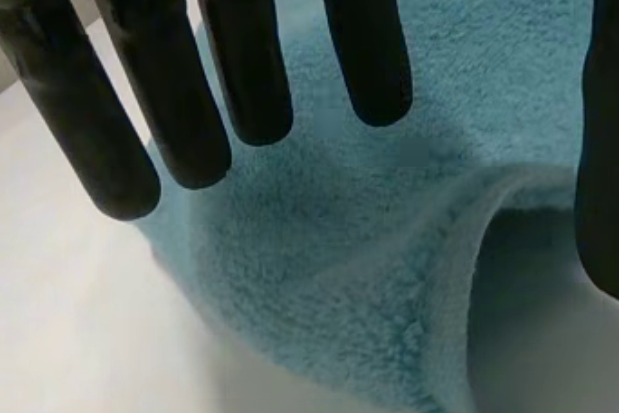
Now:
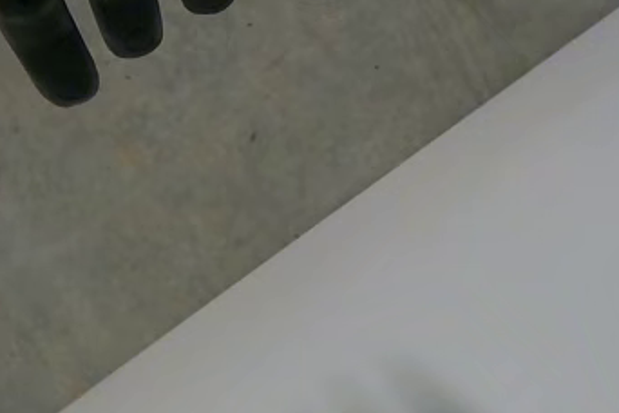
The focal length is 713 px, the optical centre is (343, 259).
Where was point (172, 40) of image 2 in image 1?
out of view
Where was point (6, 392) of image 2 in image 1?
out of view
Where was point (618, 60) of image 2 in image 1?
out of view
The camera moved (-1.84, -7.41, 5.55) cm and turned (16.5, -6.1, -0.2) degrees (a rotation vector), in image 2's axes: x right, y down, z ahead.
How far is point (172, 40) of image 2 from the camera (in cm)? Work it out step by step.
Same point in image 1: out of view, so can't triangulate
Depth by eye: about 60.7 cm
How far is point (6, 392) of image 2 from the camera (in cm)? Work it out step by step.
Same point in image 1: out of view, so can't triangulate
Depth by eye: about 64.0 cm
